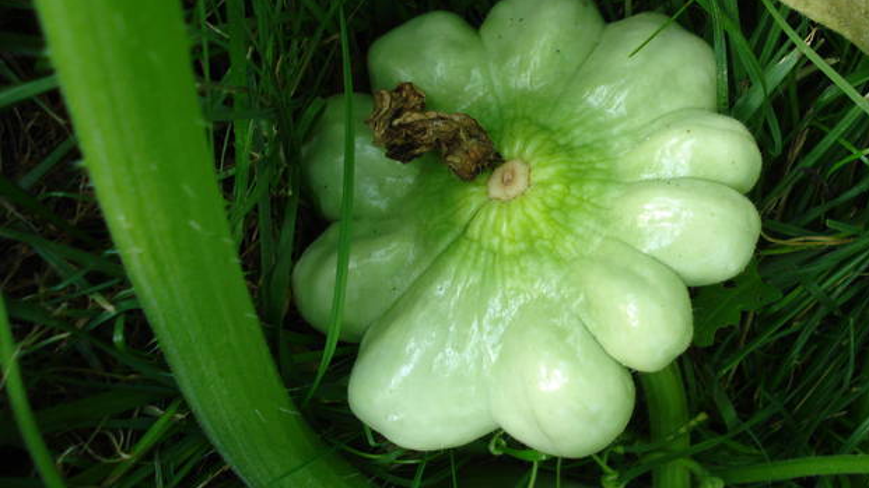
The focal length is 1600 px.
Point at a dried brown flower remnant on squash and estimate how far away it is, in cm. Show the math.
Pixel: (430, 132)
Endpoints: (374, 108), (501, 162)
Size in pixels = √((501 − 374)² + (162 − 108)²) = 138 px
Real size ≈ 4.1 cm
Depth = focal length × real size / size in pixels = 1600 × 4.1 / 138 = 47.5 cm
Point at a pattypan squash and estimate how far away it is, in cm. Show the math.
Pixel: (529, 224)
Endpoints: (386, 434), (672, 23)
Size in pixels = √((672 − 386)² + (434 − 23)²) = 501 px
Real size ≈ 15.0 cm
Depth = focal length × real size / size in pixels = 1600 × 15.0 / 501 = 47.9 cm
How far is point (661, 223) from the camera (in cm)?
47.1
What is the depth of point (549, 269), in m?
0.472
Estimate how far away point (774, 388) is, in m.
0.548
